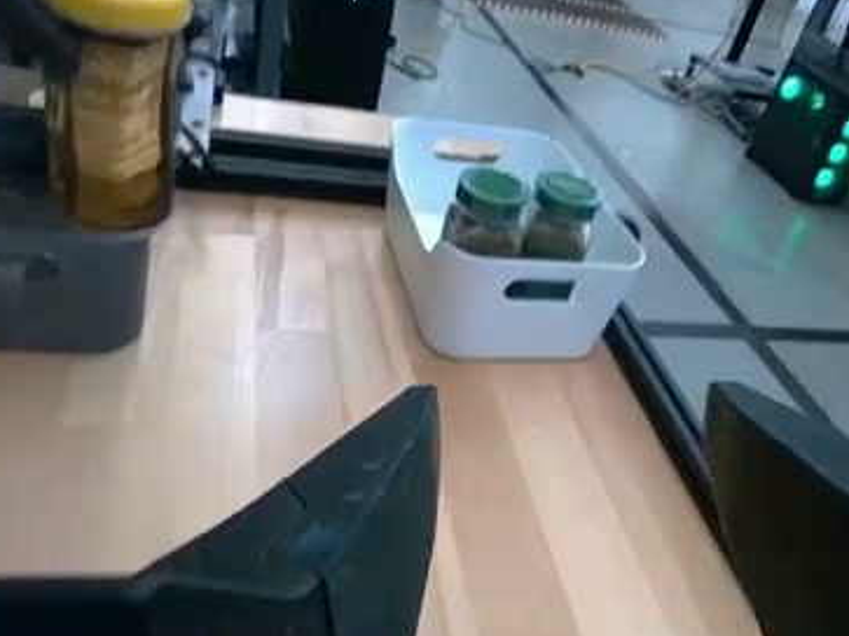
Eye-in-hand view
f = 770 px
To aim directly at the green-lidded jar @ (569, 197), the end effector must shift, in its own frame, down.
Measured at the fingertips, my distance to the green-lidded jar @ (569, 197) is 0.372 meters.
